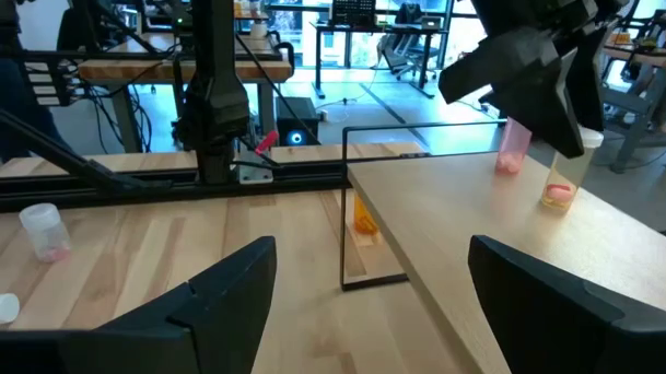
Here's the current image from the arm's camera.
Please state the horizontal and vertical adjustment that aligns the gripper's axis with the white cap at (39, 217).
left by 342 millimetres, then down by 101 millimetres
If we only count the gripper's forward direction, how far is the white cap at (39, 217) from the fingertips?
approximately 246 millimetres
